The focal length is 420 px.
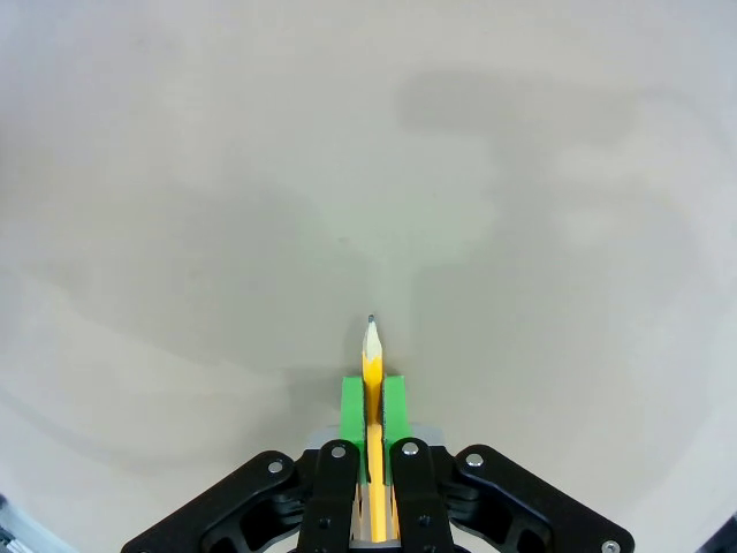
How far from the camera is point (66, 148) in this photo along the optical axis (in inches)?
5.40

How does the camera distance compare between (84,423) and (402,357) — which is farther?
(84,423)

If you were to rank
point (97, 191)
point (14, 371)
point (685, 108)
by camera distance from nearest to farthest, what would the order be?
point (685, 108) < point (97, 191) < point (14, 371)

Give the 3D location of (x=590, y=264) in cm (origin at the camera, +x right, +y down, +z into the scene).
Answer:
(8.1, -0.9, 13.9)

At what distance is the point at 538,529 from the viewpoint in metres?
0.079

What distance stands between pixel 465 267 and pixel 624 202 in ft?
0.213

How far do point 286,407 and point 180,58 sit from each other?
14.5 centimetres

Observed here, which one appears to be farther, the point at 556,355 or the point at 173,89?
the point at 556,355

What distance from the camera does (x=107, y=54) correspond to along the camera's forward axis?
0.403ft

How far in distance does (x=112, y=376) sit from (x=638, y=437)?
260 mm

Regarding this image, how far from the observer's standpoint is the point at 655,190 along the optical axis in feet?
0.415

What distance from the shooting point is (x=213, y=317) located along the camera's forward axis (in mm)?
159

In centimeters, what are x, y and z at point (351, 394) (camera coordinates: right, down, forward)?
(-0.6, 3.6, 13.6)

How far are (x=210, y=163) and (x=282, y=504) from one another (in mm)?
113

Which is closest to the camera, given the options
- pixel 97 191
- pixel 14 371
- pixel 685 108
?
pixel 685 108

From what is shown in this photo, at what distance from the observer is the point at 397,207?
0.454 feet

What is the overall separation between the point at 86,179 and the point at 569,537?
7.97 inches

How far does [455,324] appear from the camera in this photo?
0.151 metres

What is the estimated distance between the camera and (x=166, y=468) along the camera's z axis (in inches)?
7.74

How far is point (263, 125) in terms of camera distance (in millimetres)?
131

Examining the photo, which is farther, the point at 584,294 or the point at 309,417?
the point at 309,417

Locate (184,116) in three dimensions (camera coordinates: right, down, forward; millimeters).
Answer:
(-66, -61, 131)

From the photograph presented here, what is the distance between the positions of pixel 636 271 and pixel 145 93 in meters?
0.197
